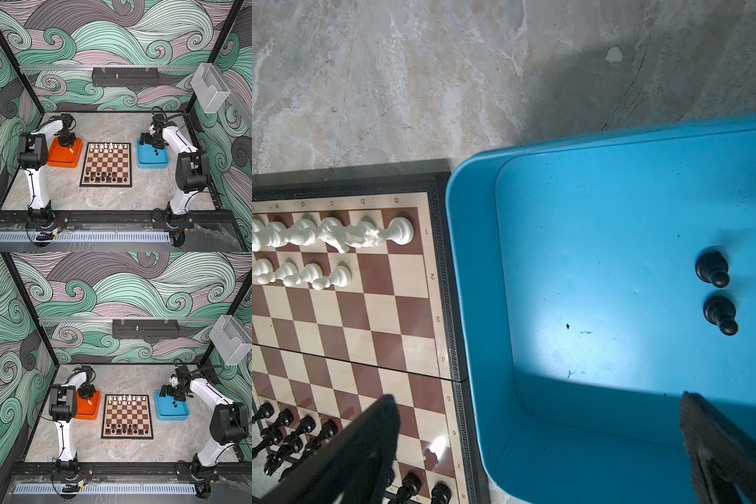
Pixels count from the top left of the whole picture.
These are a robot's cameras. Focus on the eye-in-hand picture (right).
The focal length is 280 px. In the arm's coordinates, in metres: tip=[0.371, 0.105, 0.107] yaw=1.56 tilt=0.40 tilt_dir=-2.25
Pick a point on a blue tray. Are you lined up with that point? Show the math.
Blue tray: pixel (603, 261)
Spot straight below the gripper: (581, 297)
Gap right in the picture ≈ 0.012 m
Gap up in the picture ≈ 0.023 m
Picture right, in the arm's axes = (cos(yaw), sin(yaw)) = (cos(1.56), sin(1.56)) = (0.011, 1.000)
Picture up, in the arm's axes = (-sin(yaw), cos(yaw)) = (-1.000, 0.011)
Move = gap right · picture right + gap up · picture up = 0.012 · (0.011, 1.000) + 0.023 · (-1.000, 0.011) = (-0.023, 0.012) m
Goal = tip + move = (0.371, 0.105) + (-0.023, 0.012) = (0.348, 0.117) m
Distance to move = √((-0.023)² + 0.012²) = 0.026 m
Lined up (within 0.02 m)? 0.026 ≥ 0.02, so no
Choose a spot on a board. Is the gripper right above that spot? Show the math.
Board: pixel (350, 314)
Spot straight below the gripper: (581, 297)
Gap right in the picture ≈ -0.192 m
Gap up in the picture ≈ -0.034 m
Picture right, in the arm's axes = (cos(yaw), sin(yaw)) = (cos(1.56), sin(1.56)) = (0.011, 1.000)
Picture up, in the arm's axes = (-sin(yaw), cos(yaw)) = (-1.000, 0.011)
Move = gap right · picture right + gap up · picture up = -0.192 · (0.011, 1.000) + (-0.034) · (-1.000, 0.011) = (0.032, -0.192) m
Goal = tip + move = (0.371, 0.105) + (0.032, -0.192) = (0.403, -0.087) m
Distance to move = √(0.032² + (-0.192)²) = 0.195 m
Lined up (within 0.02 m)? 0.195 ≥ 0.02, so no
